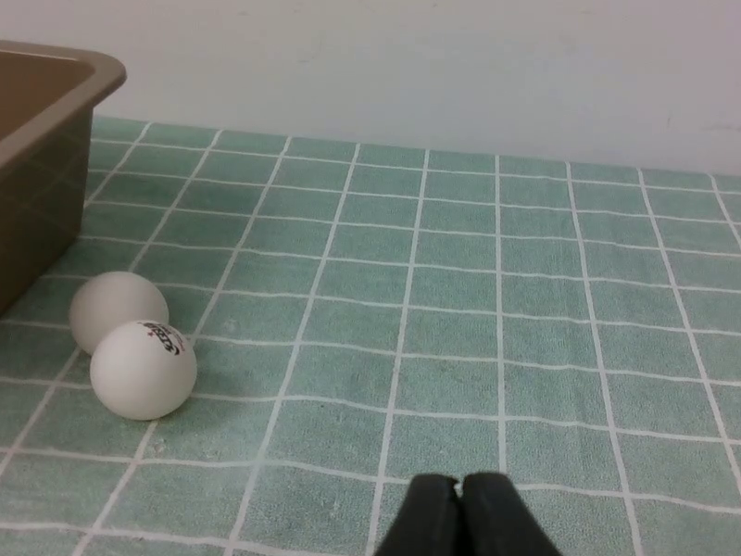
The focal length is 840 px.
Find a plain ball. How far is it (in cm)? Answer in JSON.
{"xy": [116, 297], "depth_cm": 36.1}
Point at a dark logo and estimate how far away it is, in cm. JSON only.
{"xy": [157, 330], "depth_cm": 33.9}
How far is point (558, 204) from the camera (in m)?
0.53
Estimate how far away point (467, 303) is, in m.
0.43
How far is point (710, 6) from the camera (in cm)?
52.5
